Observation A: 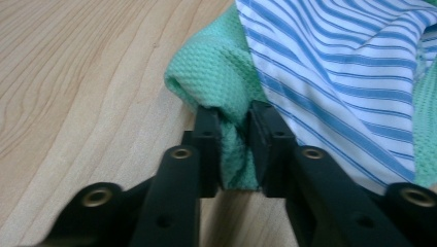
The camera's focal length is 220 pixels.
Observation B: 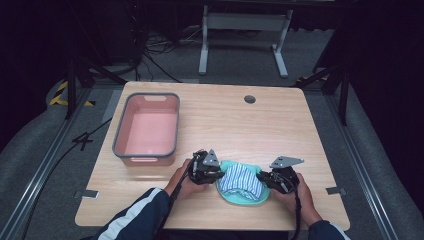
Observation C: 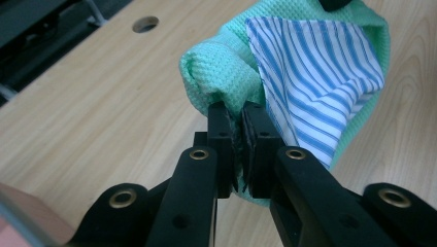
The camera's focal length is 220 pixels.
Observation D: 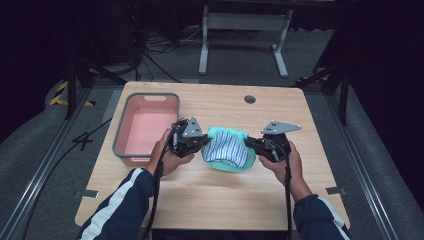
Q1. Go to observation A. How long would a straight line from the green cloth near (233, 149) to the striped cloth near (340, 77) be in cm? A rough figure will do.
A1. approx 8cm

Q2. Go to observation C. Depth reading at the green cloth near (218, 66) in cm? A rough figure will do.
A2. Close to 10cm.

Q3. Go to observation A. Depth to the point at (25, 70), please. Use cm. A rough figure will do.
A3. Roughly 13cm.

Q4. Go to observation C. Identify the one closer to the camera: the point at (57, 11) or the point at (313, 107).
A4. Looks like the point at (313, 107).

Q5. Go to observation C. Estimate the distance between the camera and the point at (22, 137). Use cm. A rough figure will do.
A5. Its depth is about 30cm.

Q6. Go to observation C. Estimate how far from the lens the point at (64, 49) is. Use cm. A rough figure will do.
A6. I'd estimate 156cm.

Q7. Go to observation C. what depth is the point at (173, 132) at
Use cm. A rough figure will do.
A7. I'd estimate 27cm.

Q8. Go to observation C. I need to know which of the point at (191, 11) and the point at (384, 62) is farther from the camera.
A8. The point at (191, 11).

